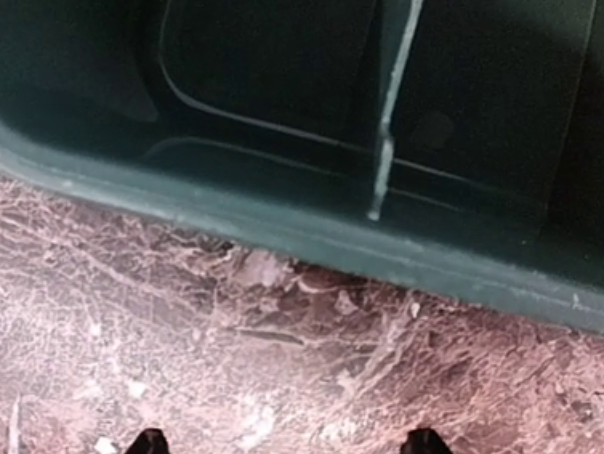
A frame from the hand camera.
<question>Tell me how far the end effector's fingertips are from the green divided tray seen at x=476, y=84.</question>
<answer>around 10 cm</answer>
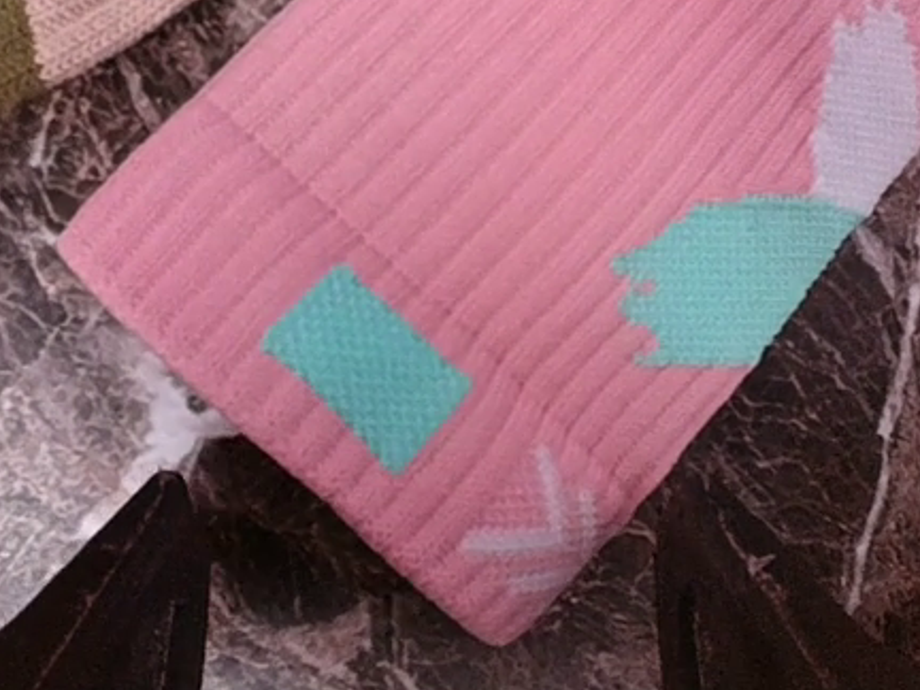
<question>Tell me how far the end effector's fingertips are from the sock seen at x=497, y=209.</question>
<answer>around 4 cm</answer>
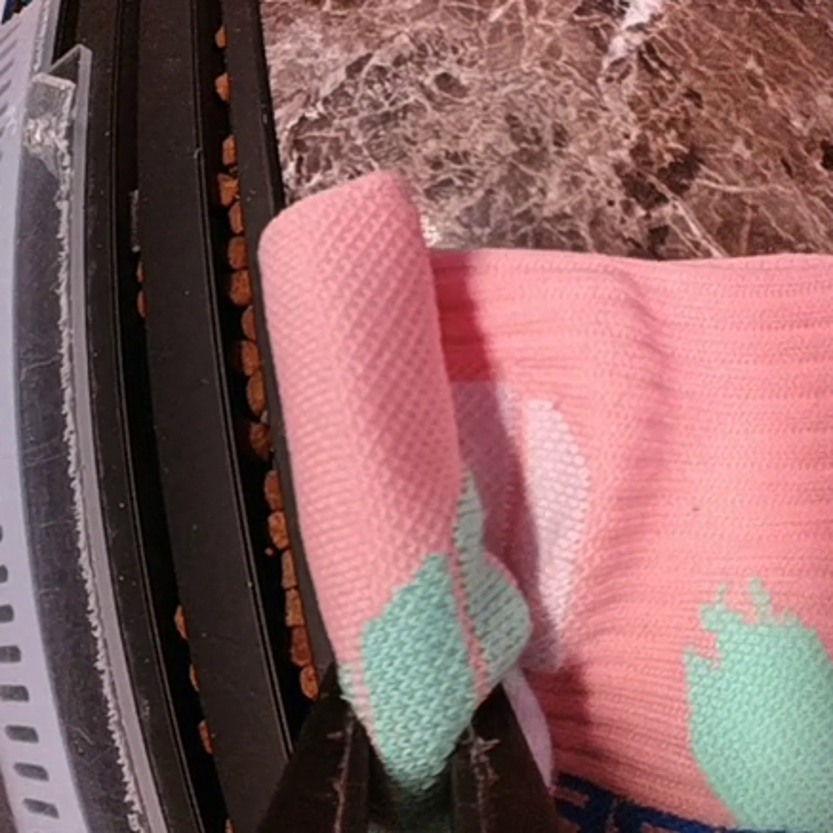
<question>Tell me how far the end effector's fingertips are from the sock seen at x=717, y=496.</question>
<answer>around 5 cm</answer>
